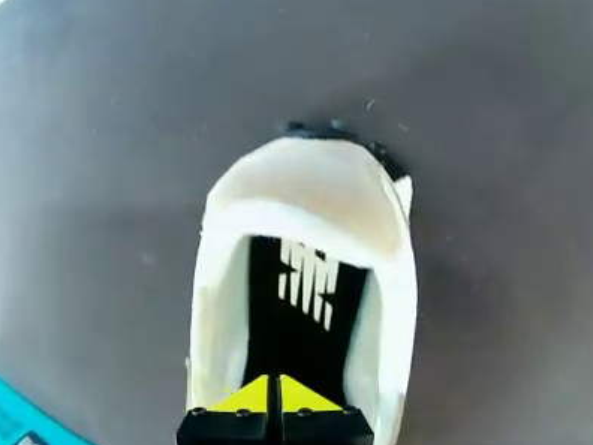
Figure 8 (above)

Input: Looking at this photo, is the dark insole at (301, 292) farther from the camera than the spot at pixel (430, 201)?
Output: No.
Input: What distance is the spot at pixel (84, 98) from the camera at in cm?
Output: 20.8 cm.
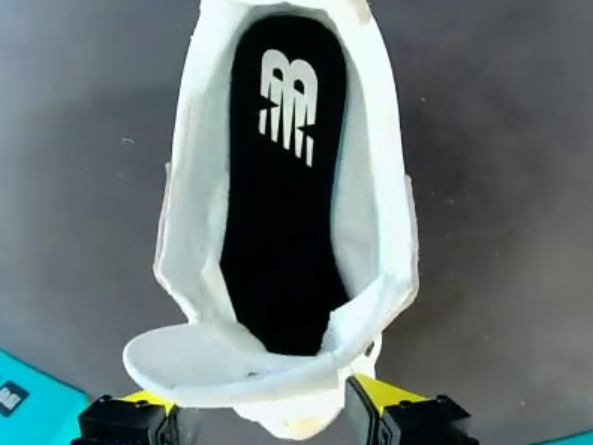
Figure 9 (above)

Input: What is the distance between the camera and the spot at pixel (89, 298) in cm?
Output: 24.8 cm.
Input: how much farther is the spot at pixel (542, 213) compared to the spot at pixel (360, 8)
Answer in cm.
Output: 10.2 cm.
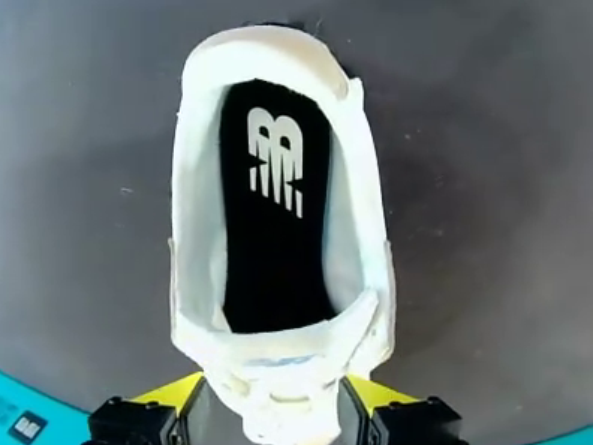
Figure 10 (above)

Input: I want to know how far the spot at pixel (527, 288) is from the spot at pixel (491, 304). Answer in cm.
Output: 3.8 cm.
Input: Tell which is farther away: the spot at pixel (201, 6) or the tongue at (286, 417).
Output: The spot at pixel (201, 6).
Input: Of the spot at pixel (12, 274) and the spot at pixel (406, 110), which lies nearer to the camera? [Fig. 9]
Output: The spot at pixel (406, 110).
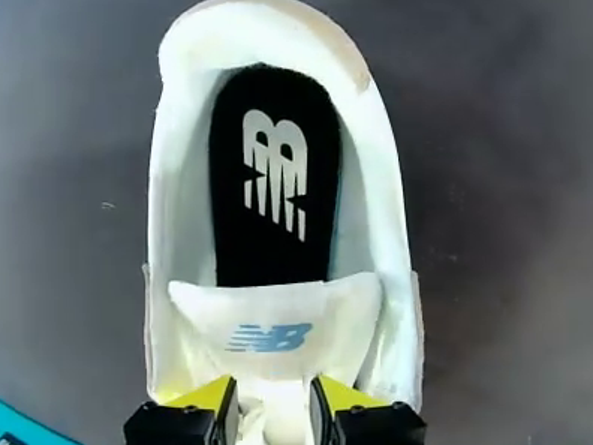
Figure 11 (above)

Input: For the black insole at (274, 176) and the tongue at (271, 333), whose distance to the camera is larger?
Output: The black insole.
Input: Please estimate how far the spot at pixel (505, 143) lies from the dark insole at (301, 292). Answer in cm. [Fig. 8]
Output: 15.2 cm.
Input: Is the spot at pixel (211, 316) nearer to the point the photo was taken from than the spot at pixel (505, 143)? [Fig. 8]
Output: Yes.
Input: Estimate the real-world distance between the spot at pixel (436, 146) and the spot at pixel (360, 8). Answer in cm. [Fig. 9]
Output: 12.4 cm.
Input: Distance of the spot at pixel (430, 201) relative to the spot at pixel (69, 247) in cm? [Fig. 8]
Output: 28.9 cm.
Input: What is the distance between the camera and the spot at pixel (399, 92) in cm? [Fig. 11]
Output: 16.8 cm.
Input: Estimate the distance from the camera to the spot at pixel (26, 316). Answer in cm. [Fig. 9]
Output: 27.2 cm.
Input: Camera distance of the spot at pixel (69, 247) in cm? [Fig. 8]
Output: 23.2 cm.
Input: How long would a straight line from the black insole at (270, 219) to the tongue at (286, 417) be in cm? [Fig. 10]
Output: 11.2 cm.
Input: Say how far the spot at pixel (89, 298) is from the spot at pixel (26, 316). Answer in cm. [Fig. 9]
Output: 14.4 cm.
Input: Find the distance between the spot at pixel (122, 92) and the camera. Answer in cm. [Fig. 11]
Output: 17.7 cm.
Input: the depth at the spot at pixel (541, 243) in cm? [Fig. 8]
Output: 16.2 cm.
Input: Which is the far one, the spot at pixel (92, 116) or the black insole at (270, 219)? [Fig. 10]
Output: The spot at pixel (92, 116).
